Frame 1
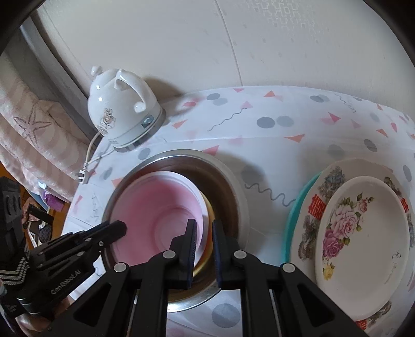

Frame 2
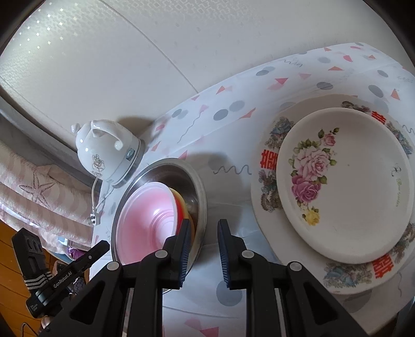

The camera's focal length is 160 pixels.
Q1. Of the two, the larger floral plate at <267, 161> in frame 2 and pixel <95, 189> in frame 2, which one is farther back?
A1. Pixel <95, 189> in frame 2

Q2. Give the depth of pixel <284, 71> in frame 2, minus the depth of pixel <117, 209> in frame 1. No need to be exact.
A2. 77 millimeters

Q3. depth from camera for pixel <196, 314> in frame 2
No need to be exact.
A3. 135 millimeters

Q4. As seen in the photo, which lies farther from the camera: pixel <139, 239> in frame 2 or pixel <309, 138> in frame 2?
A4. Pixel <139, 239> in frame 2

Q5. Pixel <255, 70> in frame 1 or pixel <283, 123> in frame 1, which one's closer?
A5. Pixel <283, 123> in frame 1

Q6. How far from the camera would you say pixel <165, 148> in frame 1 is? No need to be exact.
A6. 277 millimeters

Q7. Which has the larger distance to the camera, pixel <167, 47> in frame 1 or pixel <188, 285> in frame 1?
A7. Pixel <167, 47> in frame 1

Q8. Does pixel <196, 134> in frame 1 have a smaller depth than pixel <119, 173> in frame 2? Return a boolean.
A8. True

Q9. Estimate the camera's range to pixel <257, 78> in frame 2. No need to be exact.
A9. 273 millimeters

